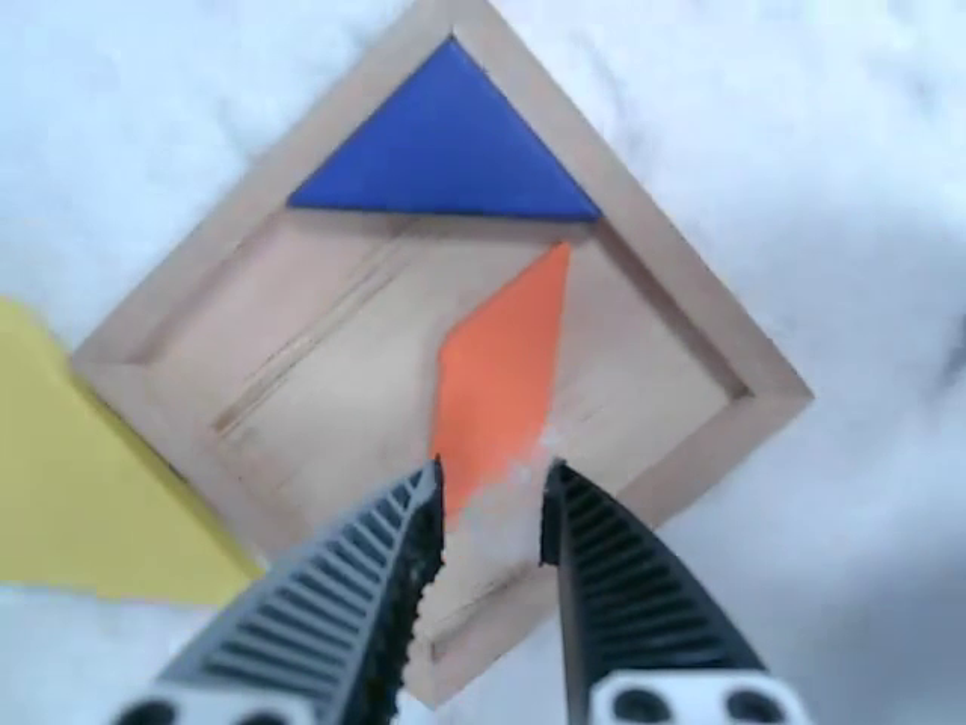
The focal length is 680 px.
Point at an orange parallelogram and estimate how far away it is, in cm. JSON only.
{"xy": [498, 364], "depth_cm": 15.0}
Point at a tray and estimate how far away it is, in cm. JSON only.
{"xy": [672, 272], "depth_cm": 14.1}
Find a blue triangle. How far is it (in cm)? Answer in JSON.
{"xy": [444, 153], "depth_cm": 13.4}
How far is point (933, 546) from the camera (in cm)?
16.7
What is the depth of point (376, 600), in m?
0.095
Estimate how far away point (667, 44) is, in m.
0.131
